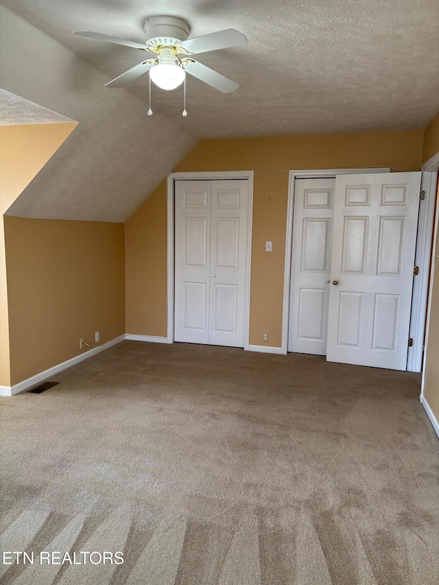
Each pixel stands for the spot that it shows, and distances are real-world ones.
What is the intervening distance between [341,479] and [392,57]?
8.23 feet

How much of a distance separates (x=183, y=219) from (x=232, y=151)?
0.98m

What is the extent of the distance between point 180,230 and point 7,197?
2.14 meters

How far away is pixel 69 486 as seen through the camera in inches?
89.3

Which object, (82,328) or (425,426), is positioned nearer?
(425,426)

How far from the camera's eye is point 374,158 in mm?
4328

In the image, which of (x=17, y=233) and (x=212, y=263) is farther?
(x=212, y=263)

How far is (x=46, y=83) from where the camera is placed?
2525mm

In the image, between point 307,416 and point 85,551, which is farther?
point 307,416

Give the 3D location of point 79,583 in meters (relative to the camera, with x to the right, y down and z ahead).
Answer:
(-0.56, 1.17, 1.66)

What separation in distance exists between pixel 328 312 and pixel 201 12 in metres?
3.30

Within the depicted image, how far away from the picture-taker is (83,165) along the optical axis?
3.47 m

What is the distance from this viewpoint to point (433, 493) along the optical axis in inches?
88.5

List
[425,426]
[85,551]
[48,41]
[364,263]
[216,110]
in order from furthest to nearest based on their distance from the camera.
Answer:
[364,263], [216,110], [425,426], [48,41], [85,551]

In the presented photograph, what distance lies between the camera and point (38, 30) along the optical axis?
225 centimetres

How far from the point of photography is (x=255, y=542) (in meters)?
1.88

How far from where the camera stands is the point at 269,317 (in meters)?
4.81

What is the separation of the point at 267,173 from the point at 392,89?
1776 millimetres

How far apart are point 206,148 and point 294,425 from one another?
10.7 ft

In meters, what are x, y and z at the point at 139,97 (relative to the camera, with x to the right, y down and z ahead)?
(-0.63, -1.54, 3.26)

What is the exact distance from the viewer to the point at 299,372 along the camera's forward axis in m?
4.18

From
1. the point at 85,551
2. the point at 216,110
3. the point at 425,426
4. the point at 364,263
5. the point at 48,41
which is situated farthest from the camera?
the point at 364,263

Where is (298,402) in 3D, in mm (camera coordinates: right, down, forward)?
(653, 912, 3439)
